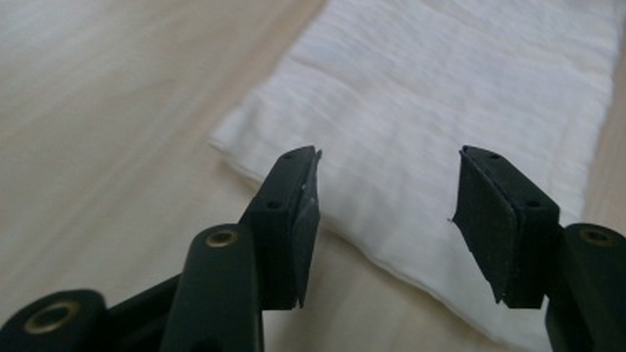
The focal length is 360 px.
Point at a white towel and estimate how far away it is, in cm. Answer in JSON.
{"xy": [456, 52], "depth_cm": 18.5}
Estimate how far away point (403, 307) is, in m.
0.127
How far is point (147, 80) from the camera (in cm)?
15.5
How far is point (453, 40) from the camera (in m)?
0.189
